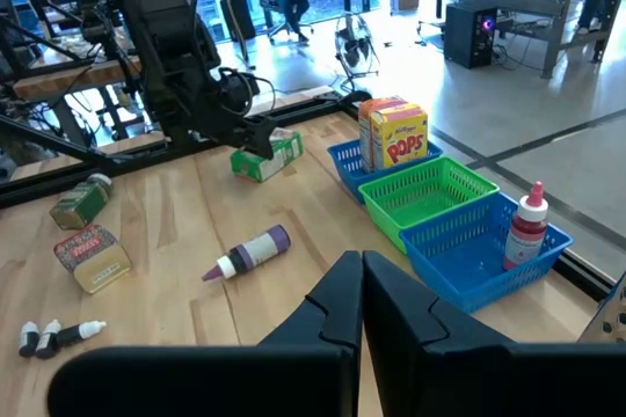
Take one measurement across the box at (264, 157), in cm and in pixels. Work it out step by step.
Real size: about 13.5 cm
Edges: (236, 173), (300, 137)
Apparent size = sqrt((300 - 236)^2 + (173 - 137)^2) = 73 px
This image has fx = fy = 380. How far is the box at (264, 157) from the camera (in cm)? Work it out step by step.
Distance from the camera = focal length * real size / apparent size = 380 * 13.5 / 73 = 70.3 cm
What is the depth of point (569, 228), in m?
1.644
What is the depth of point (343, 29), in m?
3.438
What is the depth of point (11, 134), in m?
0.665
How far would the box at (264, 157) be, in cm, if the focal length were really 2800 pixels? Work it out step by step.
Distance from the camera = focal length * real size / apparent size = 2800 * 13.5 / 73 = 517.8 cm
